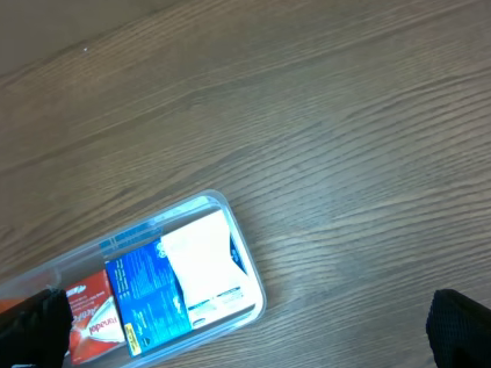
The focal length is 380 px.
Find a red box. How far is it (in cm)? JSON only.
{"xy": [96, 337], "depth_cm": 43.4}
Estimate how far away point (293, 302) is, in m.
0.430
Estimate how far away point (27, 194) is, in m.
0.542
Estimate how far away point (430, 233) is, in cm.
41.5
